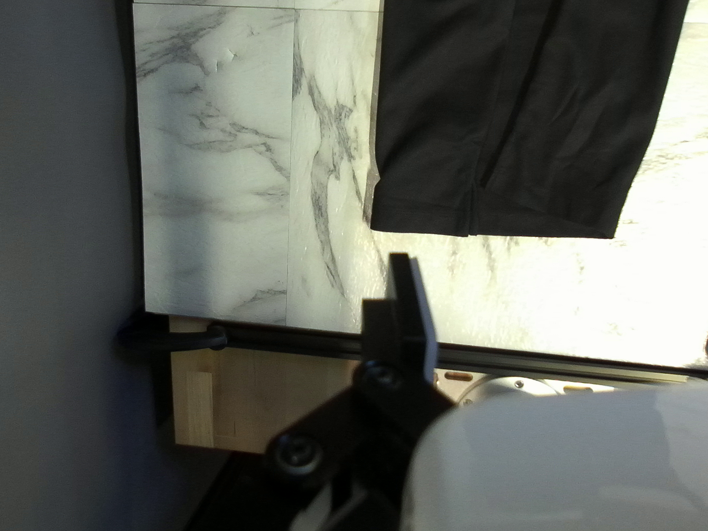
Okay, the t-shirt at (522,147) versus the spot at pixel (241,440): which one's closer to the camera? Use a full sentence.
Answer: Looking at the t-shirt at (522,147) and the spot at pixel (241,440), what sits nearer the lens is the t-shirt at (522,147).
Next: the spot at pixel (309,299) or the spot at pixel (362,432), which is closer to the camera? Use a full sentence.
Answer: Between the spot at pixel (362,432) and the spot at pixel (309,299), the nearer to the camera turns out to be the spot at pixel (362,432).
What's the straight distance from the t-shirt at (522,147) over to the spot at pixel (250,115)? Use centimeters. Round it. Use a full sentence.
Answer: As the crow flies, the t-shirt at (522,147) to the spot at pixel (250,115) is 26 cm.
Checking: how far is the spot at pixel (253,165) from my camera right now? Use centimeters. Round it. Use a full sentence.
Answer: The distance between the lens and the spot at pixel (253,165) is 53 cm.
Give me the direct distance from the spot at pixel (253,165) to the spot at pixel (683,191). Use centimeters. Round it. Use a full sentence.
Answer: The distance from the spot at pixel (253,165) to the spot at pixel (683,191) is 40 cm.
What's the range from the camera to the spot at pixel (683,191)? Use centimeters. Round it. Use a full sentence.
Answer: The z-distance from the camera to the spot at pixel (683,191) is 49 cm.
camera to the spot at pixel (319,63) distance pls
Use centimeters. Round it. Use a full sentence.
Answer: Looking through the camera, the spot at pixel (319,63) is about 50 cm away.
